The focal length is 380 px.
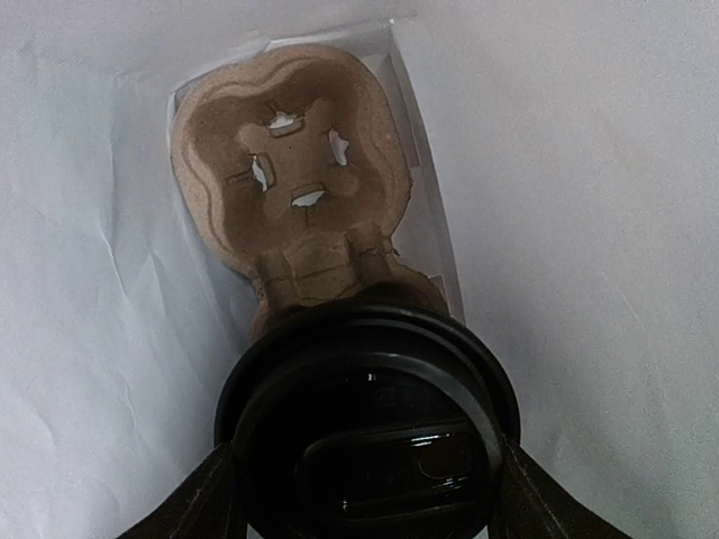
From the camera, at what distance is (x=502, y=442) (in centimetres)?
7.9

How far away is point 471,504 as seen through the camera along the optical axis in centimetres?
8.0

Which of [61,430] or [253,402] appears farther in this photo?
[61,430]

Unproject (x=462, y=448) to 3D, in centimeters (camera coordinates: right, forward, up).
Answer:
(2.4, 8.1, -4.3)

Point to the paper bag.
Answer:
(584, 225)

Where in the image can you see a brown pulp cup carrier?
[287,157]

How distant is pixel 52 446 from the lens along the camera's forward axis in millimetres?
148

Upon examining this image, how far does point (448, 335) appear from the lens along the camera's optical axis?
0.092 meters

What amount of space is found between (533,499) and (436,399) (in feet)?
0.108

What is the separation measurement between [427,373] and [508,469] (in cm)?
3.4

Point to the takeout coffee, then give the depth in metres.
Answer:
[369,418], 0.083 metres

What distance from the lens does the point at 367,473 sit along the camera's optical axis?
0.083 m

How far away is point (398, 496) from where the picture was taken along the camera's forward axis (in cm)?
8.2

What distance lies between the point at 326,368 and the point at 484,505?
53 millimetres

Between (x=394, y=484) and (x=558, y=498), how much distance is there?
0.128 feet

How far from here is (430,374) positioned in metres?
0.080

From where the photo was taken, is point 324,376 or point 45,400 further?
point 45,400

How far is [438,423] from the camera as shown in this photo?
0.267ft

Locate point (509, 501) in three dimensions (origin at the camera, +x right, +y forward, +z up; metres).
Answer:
(0.037, 0.079, -0.059)

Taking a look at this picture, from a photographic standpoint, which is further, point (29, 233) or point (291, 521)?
point (29, 233)
